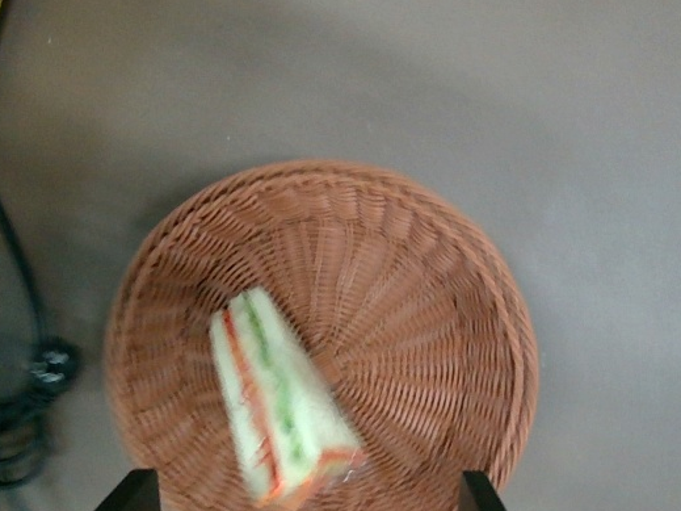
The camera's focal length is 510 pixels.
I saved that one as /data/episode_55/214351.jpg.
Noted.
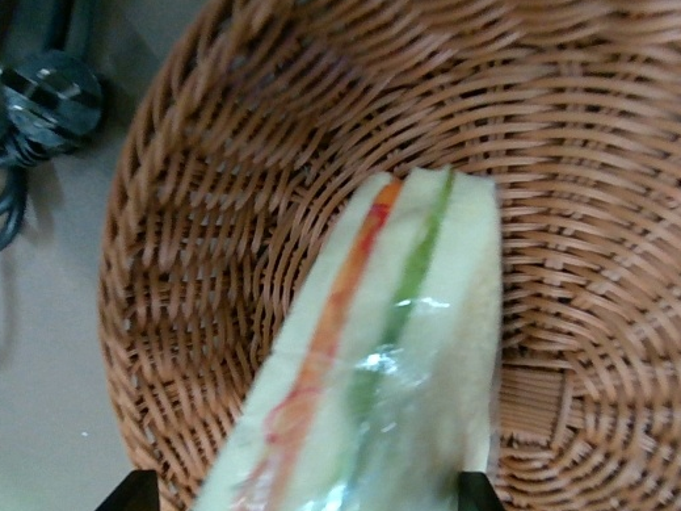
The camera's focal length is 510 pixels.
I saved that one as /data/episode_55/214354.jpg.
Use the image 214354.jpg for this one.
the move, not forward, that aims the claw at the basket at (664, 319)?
right: 10.5 cm / up: 5.2 cm

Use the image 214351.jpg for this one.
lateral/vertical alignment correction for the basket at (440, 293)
right: 7.7 cm / up: 3.3 cm

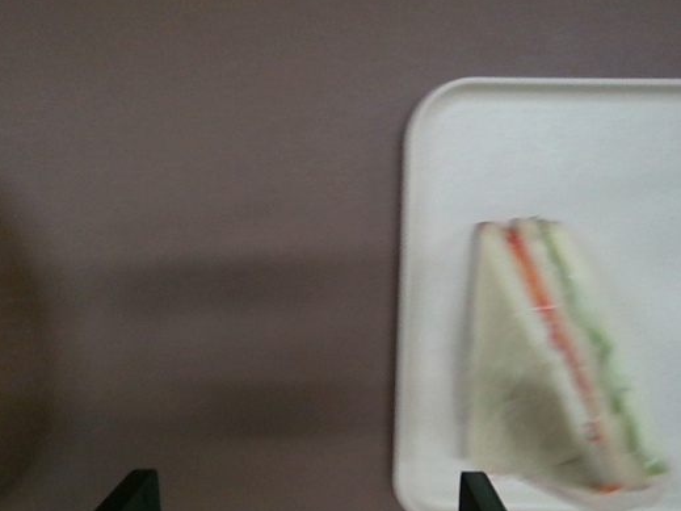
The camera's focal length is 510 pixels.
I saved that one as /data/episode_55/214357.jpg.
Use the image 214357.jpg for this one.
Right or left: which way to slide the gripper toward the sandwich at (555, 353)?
right

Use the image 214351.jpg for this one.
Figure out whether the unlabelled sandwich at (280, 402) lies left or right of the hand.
left

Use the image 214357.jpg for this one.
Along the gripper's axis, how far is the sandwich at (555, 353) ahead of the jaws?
about 13.7 cm

